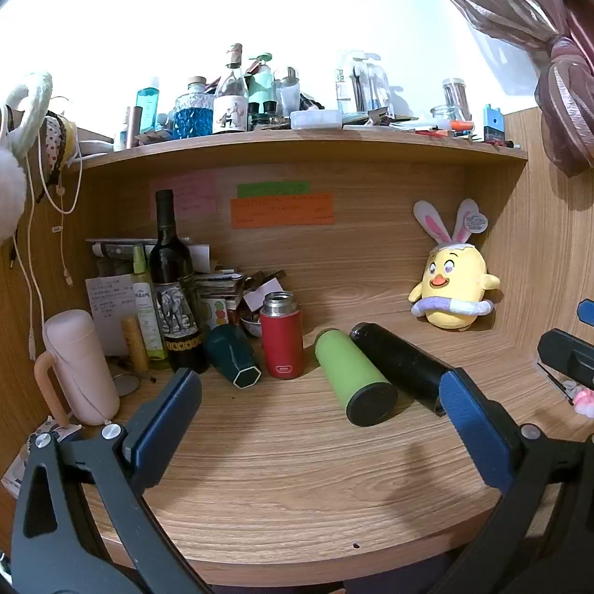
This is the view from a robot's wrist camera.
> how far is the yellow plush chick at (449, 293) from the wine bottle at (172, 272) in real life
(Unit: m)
0.484 m.
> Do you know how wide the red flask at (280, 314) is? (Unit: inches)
2.3 in.
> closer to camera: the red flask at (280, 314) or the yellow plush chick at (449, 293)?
The red flask.
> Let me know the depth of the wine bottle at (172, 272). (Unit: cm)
37.6 cm.
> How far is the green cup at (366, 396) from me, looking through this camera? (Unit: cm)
30.5 cm.
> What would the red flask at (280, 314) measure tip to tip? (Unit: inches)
5.3 in.
